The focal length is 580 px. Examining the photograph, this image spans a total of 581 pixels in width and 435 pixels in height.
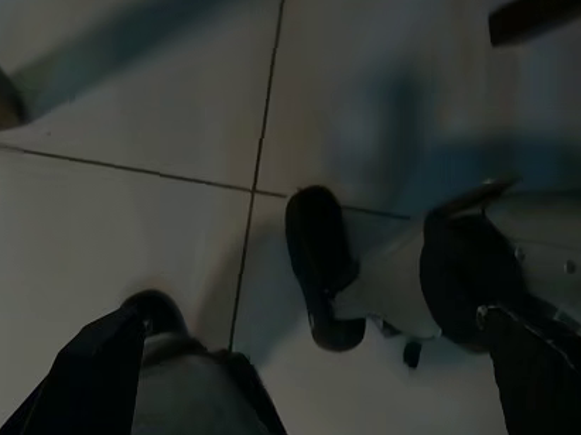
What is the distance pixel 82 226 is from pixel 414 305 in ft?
1.196

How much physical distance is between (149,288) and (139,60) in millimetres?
245

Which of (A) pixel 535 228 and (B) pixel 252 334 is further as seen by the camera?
(B) pixel 252 334

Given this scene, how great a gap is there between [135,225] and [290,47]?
0.267 metres

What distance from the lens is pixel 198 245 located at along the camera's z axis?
2.093 feet

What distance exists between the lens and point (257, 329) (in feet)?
2.140

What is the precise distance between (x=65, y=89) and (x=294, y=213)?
27.4 centimetres

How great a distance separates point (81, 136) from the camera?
1.995ft

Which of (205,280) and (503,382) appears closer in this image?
(503,382)

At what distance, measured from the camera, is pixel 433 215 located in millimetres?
371

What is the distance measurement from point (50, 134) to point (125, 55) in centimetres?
11.5

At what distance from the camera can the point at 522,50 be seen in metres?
0.764

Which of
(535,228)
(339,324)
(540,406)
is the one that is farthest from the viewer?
(339,324)

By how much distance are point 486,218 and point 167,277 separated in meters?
0.384

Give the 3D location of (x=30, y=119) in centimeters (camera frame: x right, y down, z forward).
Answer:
(-26.8, -10.1, 58.2)

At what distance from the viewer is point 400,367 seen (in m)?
0.698

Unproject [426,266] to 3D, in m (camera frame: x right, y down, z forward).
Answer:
(0.086, 0.031, 0.369)

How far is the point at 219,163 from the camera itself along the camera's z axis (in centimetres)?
65.0

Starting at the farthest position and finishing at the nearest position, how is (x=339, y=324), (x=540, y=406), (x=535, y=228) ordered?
(x=339, y=324) → (x=535, y=228) → (x=540, y=406)

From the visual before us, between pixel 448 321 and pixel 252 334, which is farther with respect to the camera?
pixel 252 334

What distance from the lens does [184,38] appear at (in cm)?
62.2

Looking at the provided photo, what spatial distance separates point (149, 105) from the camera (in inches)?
24.76

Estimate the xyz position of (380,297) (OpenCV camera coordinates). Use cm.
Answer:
(7.4, 6.6, 47.6)
